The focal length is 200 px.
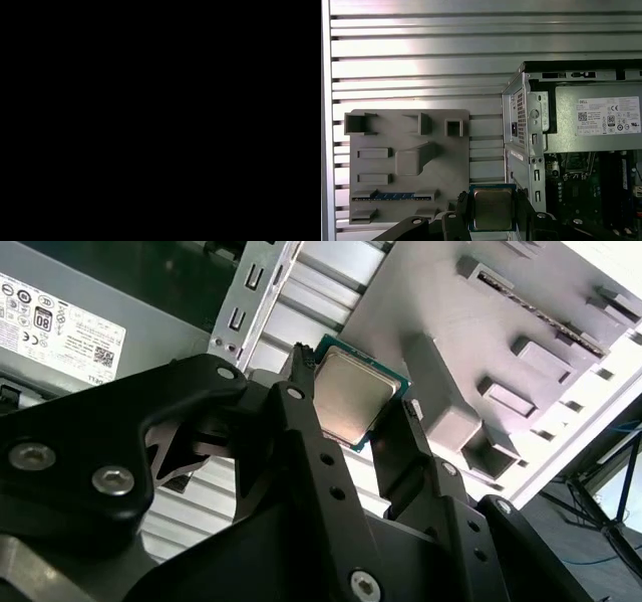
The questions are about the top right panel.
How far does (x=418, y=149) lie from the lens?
24.4 cm

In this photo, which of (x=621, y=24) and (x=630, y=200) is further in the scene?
(x=621, y=24)

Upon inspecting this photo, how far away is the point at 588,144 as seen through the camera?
0.23m

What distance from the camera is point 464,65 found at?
0.38 meters

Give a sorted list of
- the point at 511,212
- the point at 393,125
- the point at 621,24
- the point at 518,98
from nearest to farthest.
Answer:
the point at 511,212, the point at 518,98, the point at 393,125, the point at 621,24

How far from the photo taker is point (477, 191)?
148 millimetres

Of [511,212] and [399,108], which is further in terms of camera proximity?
[399,108]

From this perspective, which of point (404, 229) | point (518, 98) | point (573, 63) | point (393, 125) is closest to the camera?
point (404, 229)

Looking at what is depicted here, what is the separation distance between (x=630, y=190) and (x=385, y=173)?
43.4 centimetres

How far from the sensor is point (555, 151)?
0.22m

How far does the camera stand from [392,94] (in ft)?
1.23

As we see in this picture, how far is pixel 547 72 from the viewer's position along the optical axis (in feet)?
0.71

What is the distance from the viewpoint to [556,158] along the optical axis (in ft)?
1.20

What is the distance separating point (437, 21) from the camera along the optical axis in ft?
1.25

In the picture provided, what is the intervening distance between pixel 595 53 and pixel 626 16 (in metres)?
0.10

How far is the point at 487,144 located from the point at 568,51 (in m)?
0.24

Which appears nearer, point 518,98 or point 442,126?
point 518,98

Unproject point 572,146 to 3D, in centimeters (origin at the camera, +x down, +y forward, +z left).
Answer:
(2.7, 22.5, -10.3)

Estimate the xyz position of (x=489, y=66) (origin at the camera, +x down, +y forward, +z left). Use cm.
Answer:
(-10.9, 38.3, -1.5)

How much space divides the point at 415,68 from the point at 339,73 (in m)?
0.14

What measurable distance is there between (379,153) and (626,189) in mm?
445

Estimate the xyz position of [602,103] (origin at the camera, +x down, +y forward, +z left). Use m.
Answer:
(-0.022, 0.227, -0.139)

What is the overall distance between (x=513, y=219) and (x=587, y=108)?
0.15 metres
